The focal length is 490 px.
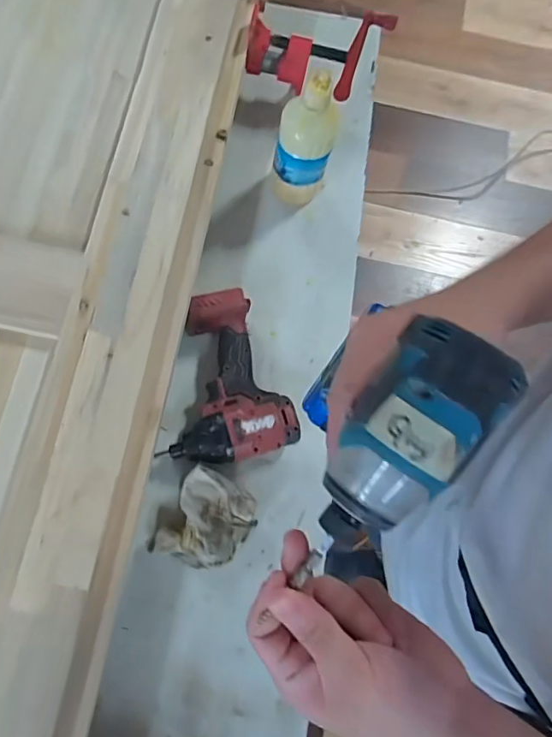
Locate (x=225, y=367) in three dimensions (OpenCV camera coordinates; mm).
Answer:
(-65, 0, 576)

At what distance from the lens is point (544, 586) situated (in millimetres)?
309

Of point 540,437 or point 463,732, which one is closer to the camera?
point 463,732

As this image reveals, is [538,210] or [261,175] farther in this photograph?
[538,210]

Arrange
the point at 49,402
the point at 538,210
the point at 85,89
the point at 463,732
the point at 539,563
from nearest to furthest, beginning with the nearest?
the point at 463,732, the point at 539,563, the point at 49,402, the point at 85,89, the point at 538,210

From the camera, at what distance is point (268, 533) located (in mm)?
562

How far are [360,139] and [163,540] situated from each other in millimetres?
619

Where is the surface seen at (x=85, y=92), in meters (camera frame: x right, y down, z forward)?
(-0.237, -0.333, 0.585)

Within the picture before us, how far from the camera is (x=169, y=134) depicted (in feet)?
1.897

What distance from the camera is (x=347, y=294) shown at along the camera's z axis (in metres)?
0.671

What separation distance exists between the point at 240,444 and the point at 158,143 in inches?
14.28

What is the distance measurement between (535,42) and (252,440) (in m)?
1.993

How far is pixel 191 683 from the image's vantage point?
0.513 metres

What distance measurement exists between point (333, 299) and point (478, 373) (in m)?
0.461

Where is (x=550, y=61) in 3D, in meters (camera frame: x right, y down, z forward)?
(0.915, -1.043, 1.827)

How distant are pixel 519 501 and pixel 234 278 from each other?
42.6 centimetres

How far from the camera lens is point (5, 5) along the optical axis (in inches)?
23.85

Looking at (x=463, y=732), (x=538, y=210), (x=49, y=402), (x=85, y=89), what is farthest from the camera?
(x=538, y=210)

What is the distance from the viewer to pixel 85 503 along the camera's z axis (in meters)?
0.443

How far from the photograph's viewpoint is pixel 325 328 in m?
0.658

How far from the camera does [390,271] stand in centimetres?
152.4

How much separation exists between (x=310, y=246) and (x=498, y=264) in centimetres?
36.7
